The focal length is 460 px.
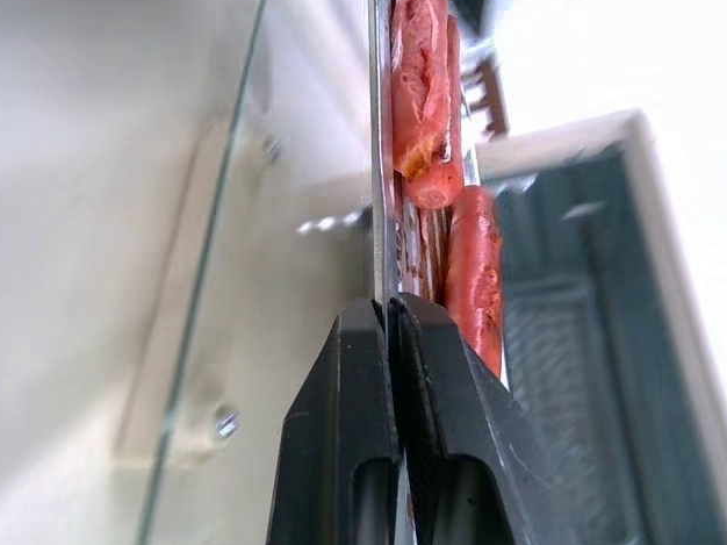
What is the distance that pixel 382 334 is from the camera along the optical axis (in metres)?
0.078

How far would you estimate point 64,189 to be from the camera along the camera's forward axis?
151mm

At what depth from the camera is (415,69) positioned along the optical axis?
0.120 metres

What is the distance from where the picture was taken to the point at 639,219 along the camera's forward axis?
9.03 inches

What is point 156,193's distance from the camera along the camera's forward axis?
0.189 meters

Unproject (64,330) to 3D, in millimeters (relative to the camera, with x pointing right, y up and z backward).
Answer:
(-95, -18, -143)

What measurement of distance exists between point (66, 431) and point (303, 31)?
0.324m

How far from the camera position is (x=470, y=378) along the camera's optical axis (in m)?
0.067

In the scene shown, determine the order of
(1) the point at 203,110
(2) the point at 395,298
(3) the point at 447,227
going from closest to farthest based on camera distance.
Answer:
(2) the point at 395,298
(3) the point at 447,227
(1) the point at 203,110

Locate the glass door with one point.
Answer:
(308, 144)

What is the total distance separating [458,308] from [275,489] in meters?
0.088

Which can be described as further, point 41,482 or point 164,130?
point 164,130

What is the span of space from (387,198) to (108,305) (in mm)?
109

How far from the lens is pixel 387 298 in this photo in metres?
0.099

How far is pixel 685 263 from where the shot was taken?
7.95 inches

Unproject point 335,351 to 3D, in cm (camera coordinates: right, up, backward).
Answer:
(-0.5, -1.3, -7.4)

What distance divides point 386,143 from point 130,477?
0.452 feet

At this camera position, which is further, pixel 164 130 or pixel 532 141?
pixel 532 141
